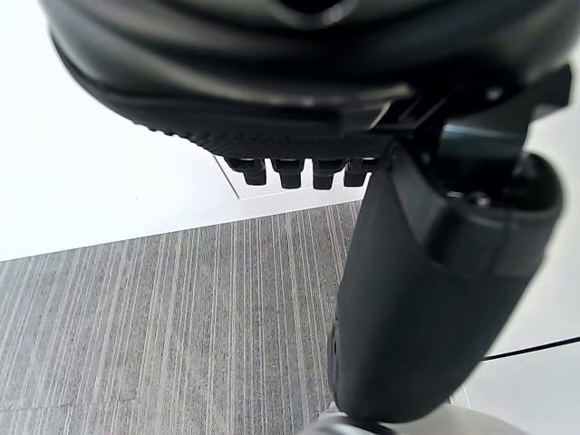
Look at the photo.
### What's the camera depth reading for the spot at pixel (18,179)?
Somewhere near 0.563 metres.

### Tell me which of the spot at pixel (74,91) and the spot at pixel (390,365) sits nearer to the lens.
Closer: the spot at pixel (390,365)

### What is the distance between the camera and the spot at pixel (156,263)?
About 0.749 metres from the camera.

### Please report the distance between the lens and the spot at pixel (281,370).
Somewhere near 0.574 metres.

